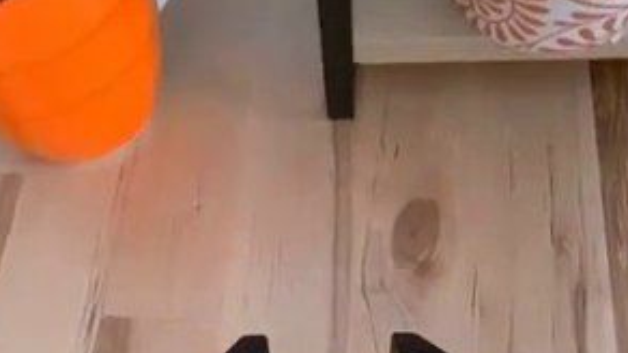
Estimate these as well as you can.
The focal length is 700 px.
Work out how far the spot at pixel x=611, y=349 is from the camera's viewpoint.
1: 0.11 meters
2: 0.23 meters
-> 2
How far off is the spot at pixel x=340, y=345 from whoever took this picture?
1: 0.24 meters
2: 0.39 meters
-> 1
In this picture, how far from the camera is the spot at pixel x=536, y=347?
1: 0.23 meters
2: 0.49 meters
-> 1
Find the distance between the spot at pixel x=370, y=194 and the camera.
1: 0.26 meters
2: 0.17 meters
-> 1
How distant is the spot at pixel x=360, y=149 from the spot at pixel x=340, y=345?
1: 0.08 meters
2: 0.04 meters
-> 1
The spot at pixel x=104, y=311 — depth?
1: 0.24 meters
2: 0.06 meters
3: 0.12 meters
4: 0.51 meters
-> 1
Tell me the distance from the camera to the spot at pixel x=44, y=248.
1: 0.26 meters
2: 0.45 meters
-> 1
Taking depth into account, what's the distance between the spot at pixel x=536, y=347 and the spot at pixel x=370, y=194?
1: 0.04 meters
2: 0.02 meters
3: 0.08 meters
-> 3
